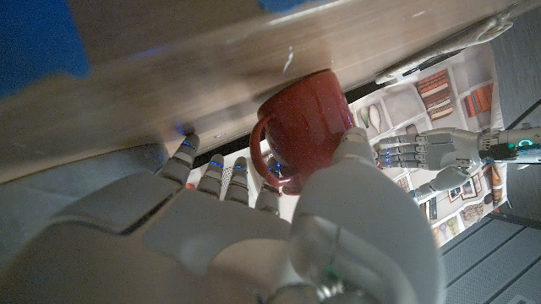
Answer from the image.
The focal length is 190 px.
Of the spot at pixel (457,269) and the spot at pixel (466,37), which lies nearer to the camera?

spot at pixel (466,37)

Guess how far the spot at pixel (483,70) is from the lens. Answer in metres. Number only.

0.942

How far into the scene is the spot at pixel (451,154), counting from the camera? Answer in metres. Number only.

0.333

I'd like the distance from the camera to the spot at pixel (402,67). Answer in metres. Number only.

0.390

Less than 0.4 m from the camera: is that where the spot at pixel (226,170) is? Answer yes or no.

No.

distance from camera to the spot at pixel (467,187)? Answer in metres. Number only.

0.952

